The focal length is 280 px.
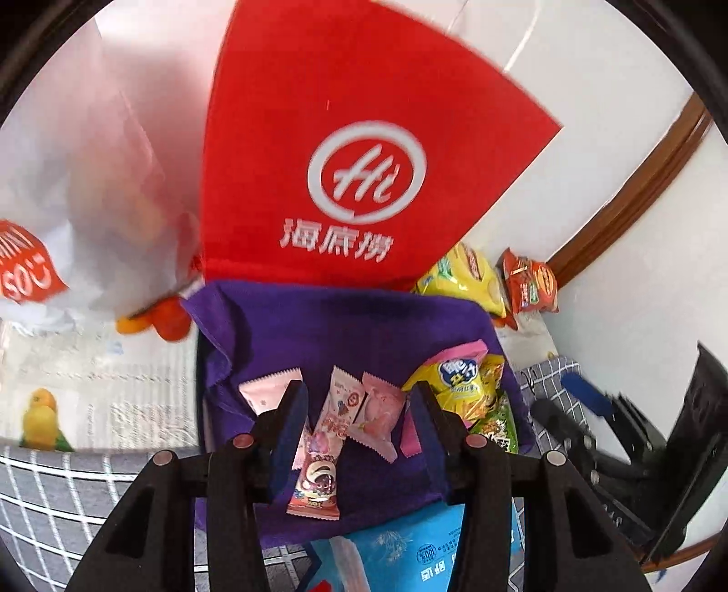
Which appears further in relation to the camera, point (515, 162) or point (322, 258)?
point (322, 258)

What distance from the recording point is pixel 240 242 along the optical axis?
0.667 feet

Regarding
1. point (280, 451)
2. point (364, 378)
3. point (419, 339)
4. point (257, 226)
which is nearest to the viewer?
point (280, 451)

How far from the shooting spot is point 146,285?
0.19 meters

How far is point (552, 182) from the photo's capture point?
13.13 inches

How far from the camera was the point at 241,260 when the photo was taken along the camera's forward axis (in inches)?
8.68

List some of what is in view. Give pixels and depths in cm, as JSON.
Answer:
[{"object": "pale pink packet", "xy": [380, 410], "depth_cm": 22.2}, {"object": "long pink candy packet", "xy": [326, 437], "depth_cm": 19.5}, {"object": "purple cloth", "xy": [346, 328], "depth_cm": 28.2}]

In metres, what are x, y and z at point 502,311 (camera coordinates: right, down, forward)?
(0.227, -0.008, 0.401)

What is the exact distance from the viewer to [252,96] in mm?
108

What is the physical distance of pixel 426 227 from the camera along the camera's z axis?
8.96 inches

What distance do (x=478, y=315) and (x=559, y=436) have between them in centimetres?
23.5

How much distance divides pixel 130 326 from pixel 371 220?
23.6cm

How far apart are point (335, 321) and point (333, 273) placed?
0.05m

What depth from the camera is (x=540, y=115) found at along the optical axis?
12.9cm

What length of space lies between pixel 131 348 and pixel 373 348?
237 millimetres

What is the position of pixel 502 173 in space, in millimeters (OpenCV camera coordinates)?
(113, -113, 179)

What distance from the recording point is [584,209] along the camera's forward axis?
402mm

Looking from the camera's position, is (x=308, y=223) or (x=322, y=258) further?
(x=322, y=258)
